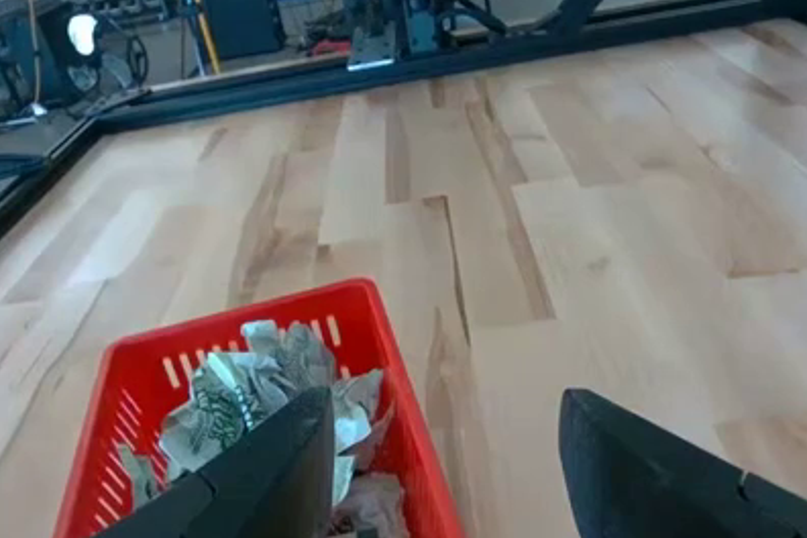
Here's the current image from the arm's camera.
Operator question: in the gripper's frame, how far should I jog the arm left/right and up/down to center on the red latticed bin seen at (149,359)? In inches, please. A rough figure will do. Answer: Go 4 in to the left and 2 in down.
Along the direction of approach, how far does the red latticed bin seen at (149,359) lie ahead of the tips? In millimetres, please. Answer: 127 mm.
